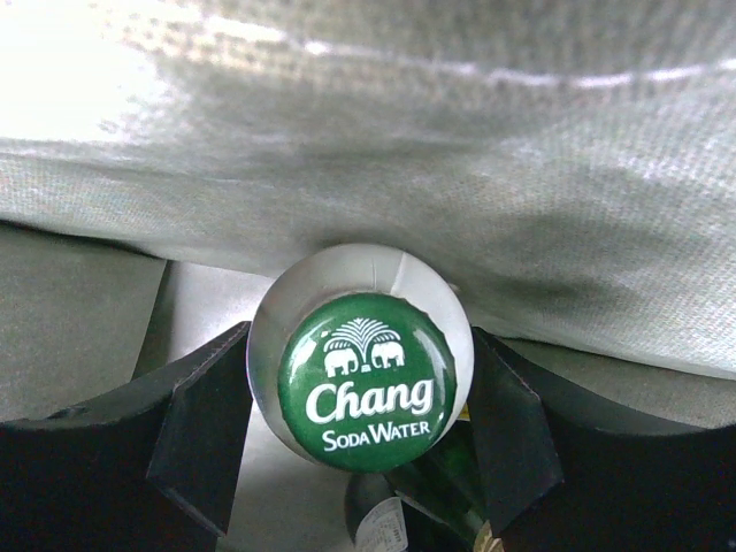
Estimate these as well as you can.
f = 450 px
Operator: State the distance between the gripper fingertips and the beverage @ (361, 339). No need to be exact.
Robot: around 6cm
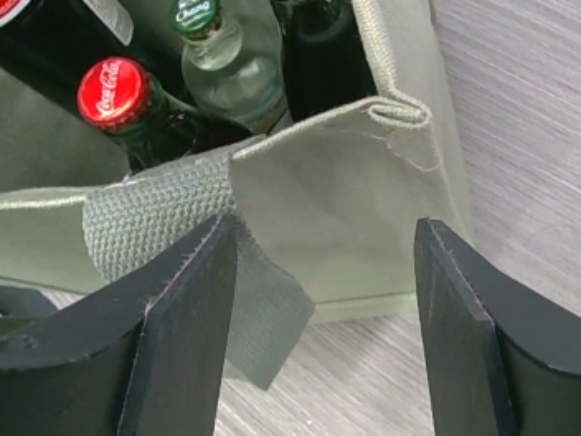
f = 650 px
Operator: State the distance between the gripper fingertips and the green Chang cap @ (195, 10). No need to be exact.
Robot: around 21cm
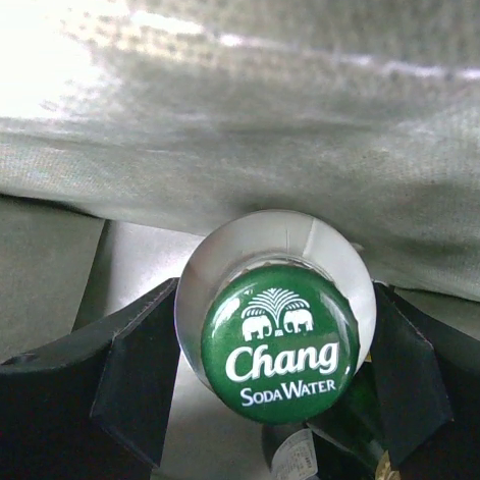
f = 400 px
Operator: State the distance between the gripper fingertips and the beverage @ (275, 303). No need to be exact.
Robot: around 7cm
